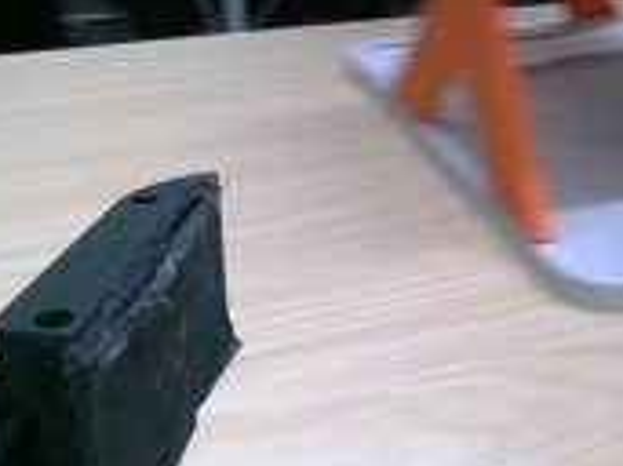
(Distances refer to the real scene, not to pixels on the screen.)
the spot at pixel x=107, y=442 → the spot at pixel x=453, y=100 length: 33.9 centimetres.
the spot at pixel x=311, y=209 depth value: 32.3 centimetres.
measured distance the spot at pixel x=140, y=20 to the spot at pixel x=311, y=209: 209.1 centimetres.
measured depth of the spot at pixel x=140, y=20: 227.5 centimetres.
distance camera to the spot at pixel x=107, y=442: 7.4 centimetres.
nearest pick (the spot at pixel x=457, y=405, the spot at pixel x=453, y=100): The spot at pixel x=457, y=405.
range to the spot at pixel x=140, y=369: 7.9 centimetres.
